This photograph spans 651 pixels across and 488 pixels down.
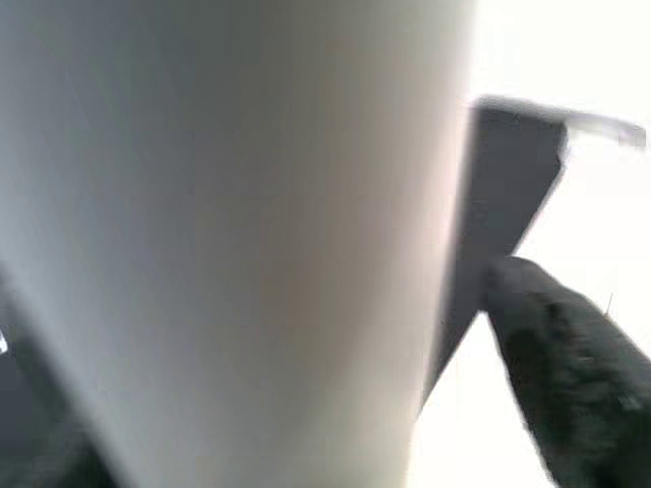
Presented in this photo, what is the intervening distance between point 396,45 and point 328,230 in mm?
32

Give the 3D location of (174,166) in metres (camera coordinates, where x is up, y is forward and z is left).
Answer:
(0.011, 0.064, 0.023)

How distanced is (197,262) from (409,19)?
0.055 metres

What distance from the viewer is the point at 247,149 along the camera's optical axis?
0.204 feet

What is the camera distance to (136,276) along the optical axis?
0.240 ft

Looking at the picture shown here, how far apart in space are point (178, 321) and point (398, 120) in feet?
0.173

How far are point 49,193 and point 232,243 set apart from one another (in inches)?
1.35

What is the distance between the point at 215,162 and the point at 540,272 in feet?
0.229

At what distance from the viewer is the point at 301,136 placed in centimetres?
6.2

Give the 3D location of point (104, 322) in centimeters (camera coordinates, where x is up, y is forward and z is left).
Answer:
(-1.6, 7.9, 4.3)

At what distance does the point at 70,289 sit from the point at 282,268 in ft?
0.143

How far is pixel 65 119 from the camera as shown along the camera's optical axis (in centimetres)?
6.5

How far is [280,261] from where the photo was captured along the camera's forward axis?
0.068 metres

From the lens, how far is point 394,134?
7.1 cm

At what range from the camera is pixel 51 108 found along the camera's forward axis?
0.212 feet

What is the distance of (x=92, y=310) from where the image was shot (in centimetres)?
7.9

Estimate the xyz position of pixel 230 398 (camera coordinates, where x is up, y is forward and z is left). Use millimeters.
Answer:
(-30, 78, 18)

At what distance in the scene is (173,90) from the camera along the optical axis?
6.0cm
